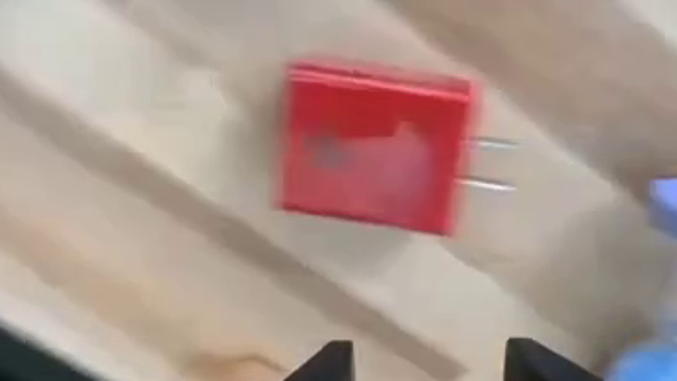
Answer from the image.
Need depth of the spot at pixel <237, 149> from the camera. 219 mm.
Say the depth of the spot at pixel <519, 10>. 194 mm.
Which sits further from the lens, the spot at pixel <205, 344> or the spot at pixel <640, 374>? The spot at pixel <205, 344>.
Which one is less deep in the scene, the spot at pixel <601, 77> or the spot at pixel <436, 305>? The spot at pixel <601, 77>.
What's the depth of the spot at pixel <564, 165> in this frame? 207 mm.
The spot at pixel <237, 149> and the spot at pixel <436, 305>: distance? 91 mm.
